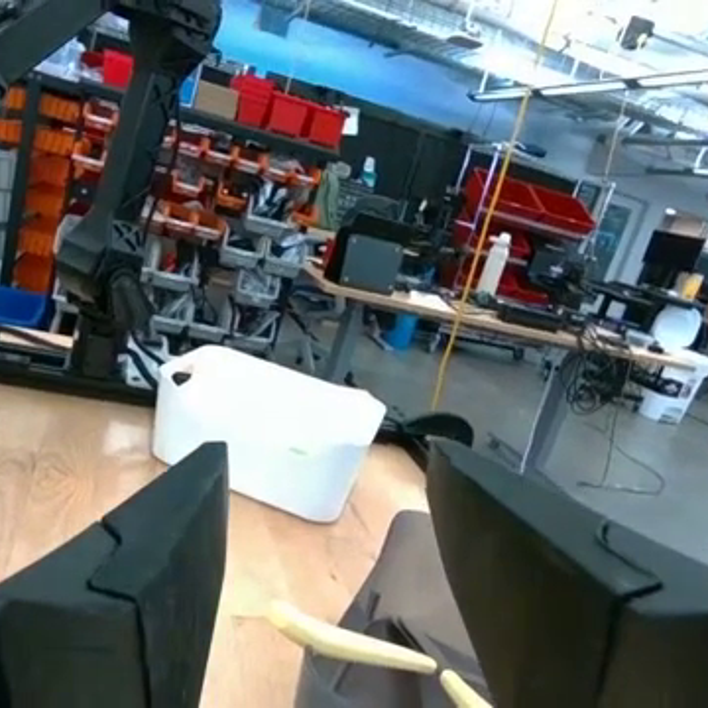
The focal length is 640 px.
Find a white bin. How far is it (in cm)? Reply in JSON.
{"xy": [294, 423], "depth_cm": 64.6}
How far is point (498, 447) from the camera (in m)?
3.26
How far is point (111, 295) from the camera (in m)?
0.62
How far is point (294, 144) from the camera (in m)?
2.22
